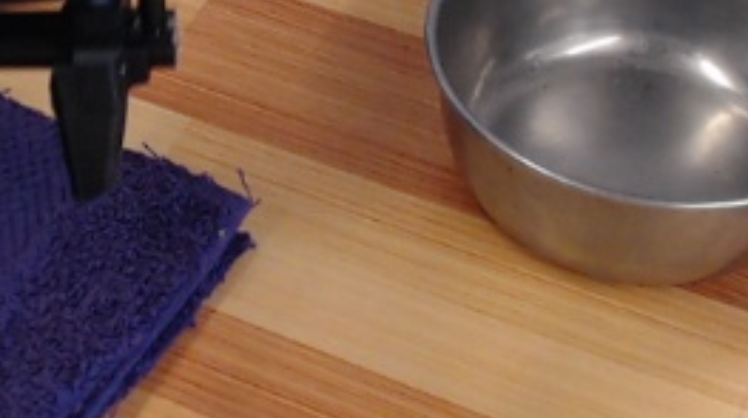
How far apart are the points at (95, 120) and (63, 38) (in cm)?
2.1
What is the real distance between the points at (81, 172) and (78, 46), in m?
0.039
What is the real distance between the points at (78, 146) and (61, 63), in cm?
2.7
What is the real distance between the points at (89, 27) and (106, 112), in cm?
2.1
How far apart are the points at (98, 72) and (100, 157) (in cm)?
2.8
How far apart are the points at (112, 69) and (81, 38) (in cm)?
1.0
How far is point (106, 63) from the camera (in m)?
0.385
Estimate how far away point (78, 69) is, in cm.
38.6
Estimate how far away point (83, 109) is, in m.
0.395
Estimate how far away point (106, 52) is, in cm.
38.4
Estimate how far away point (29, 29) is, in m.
0.395
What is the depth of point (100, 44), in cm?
38.5
